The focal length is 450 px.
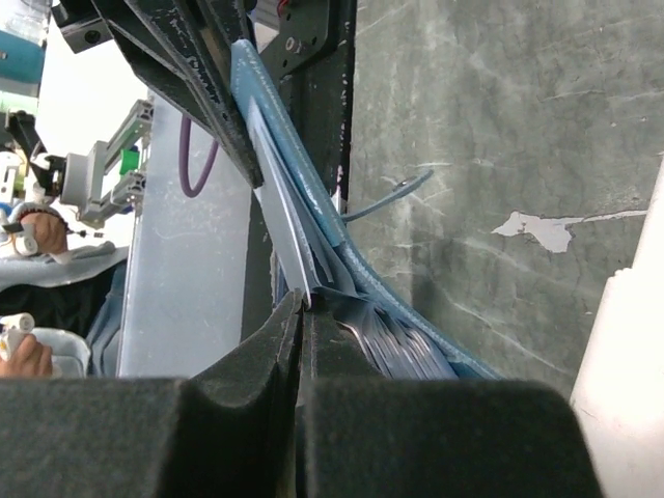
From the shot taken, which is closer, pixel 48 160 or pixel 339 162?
pixel 339 162

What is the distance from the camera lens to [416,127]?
0.795 feet

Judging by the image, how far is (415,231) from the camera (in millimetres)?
234

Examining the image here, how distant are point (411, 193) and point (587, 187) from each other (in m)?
0.09

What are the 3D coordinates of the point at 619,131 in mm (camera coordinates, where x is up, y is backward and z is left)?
(42, -161, -102)

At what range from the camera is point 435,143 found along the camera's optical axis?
0.756ft

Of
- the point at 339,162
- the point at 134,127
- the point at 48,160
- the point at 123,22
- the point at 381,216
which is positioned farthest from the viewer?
the point at 48,160

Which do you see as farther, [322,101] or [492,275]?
[322,101]

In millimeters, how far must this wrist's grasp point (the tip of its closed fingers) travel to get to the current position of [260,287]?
205

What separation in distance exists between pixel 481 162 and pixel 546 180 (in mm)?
33

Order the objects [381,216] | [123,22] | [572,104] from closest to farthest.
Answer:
[123,22]
[572,104]
[381,216]

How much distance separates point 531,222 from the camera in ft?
0.60

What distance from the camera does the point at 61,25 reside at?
0.549 ft

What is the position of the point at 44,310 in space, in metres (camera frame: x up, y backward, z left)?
(-0.139, -0.995, 0.650)

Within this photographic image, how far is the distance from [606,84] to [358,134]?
14.5cm

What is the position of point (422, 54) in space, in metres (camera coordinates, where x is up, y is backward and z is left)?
(0.106, -0.245, -0.049)

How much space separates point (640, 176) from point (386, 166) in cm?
13.0

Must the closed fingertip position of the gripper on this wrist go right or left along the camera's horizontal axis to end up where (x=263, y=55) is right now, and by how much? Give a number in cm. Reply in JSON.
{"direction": "left", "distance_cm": 5.2}

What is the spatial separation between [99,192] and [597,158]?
0.93 meters

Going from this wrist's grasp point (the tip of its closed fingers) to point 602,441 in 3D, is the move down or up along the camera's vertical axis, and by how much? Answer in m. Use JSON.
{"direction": "down", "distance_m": 0.023}

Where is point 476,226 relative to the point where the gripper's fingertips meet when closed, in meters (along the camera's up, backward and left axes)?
(0.028, -0.055, -0.074)

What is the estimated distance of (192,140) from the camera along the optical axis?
531 millimetres

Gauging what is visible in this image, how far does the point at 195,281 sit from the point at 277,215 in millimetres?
356

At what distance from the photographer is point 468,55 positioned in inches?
8.66

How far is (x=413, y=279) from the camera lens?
23.0cm

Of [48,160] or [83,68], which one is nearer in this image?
[48,160]

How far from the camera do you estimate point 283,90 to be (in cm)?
35.9
